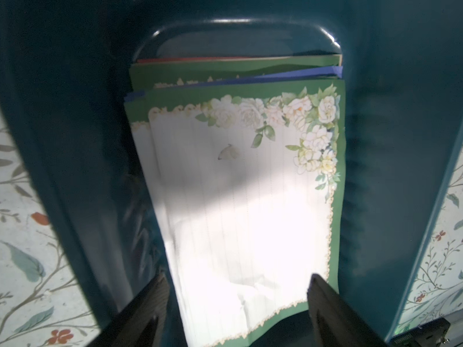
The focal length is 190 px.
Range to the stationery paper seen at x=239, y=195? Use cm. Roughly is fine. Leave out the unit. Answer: 13
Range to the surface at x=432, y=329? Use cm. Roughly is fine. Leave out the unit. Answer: 31
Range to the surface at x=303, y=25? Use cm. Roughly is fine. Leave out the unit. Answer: 11
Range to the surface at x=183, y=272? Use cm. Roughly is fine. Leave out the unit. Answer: 13
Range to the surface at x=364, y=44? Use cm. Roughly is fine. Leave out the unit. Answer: 11
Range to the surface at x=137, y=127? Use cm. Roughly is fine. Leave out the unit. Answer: 10
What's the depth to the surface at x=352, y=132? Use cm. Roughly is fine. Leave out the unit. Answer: 14
